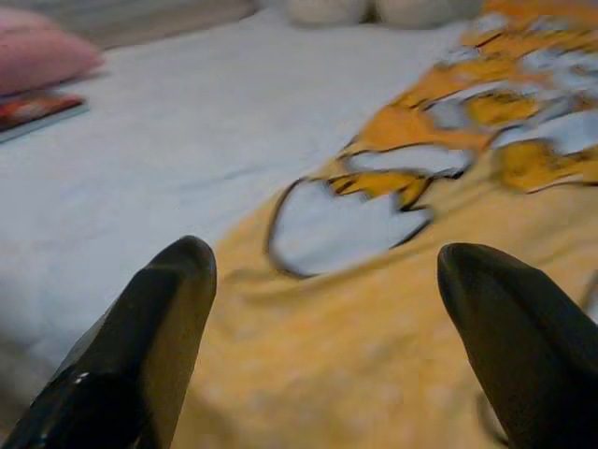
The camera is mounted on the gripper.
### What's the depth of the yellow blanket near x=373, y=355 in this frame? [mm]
Approximately 244 mm

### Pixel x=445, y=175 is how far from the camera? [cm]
Approximately 38 cm

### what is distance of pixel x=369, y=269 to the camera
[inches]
Approximately 12 in

